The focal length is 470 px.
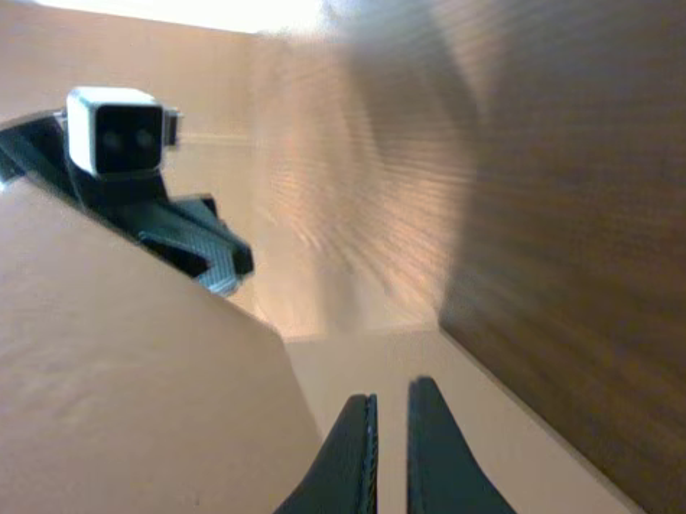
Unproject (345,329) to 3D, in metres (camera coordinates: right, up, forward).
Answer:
(0.004, -0.072, 0.462)

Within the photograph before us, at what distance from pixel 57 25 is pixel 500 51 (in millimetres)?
875

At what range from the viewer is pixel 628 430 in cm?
16.0

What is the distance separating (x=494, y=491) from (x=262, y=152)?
0.841 m

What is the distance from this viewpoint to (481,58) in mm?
231

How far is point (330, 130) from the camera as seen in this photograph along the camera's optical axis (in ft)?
1.553

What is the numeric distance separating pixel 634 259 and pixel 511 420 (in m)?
0.092

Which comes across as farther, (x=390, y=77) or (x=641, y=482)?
(x=390, y=77)

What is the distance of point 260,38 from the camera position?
81.6cm

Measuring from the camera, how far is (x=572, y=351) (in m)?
0.184

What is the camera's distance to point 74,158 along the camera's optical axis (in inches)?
10.63

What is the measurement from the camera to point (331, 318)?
1.649ft

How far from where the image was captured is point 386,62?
34.0cm

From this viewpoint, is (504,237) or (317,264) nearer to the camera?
(504,237)

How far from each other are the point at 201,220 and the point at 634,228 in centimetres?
21.2

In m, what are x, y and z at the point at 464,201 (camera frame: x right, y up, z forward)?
(0.067, 0.030, 0.253)

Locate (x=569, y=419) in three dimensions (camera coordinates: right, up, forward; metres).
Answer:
(0.094, -0.068, 0.187)

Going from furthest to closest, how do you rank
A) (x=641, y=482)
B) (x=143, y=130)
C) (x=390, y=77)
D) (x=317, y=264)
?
(x=317, y=264)
(x=390, y=77)
(x=143, y=130)
(x=641, y=482)

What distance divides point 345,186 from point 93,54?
0.671m

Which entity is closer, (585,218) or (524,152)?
(585,218)

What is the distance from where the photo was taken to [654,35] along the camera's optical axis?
143 mm

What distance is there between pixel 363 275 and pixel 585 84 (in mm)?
260

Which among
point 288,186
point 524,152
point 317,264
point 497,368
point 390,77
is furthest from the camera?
point 288,186
